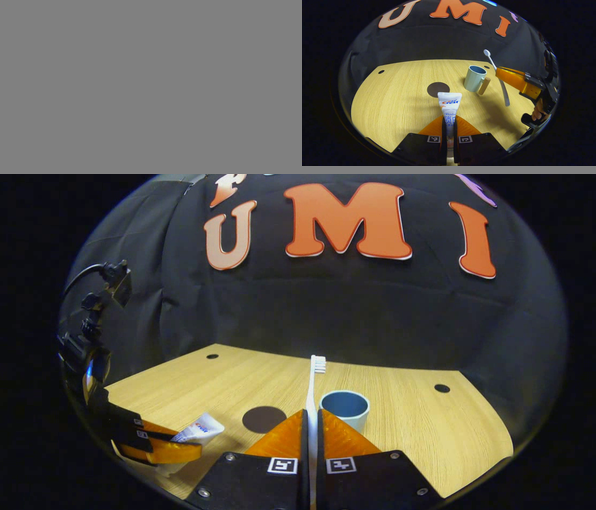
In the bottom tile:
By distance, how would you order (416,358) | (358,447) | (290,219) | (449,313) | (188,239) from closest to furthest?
(358,447) → (449,313) → (290,219) → (416,358) → (188,239)

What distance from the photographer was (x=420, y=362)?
43.2 centimetres

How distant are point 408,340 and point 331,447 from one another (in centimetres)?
45.9

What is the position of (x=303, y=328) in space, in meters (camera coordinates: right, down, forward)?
(0.017, -0.047, 0.543)

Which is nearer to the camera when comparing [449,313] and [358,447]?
[358,447]

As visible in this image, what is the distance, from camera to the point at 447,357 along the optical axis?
15.11 inches

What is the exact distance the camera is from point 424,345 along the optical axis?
1.330ft

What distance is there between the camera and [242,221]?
0.43 m

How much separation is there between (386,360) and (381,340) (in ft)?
0.26

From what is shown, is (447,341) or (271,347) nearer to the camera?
(447,341)

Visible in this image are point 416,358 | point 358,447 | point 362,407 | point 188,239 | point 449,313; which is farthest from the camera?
point 188,239

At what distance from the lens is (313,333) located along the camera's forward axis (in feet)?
1.76

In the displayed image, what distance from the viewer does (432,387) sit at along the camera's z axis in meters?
0.34

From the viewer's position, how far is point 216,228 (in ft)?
1.56

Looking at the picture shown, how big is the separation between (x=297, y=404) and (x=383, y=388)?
21.3 cm

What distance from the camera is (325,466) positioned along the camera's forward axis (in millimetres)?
58

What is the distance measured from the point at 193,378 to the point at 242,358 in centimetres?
20.3

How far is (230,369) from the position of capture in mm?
506

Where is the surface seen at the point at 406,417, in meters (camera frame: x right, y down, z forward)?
(0.210, 0.171, 0.257)

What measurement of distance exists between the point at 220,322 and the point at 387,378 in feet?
2.20

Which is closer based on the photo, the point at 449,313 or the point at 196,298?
the point at 449,313

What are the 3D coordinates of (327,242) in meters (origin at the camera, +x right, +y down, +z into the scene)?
(0.074, -0.297, 0.377)

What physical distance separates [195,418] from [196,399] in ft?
0.23
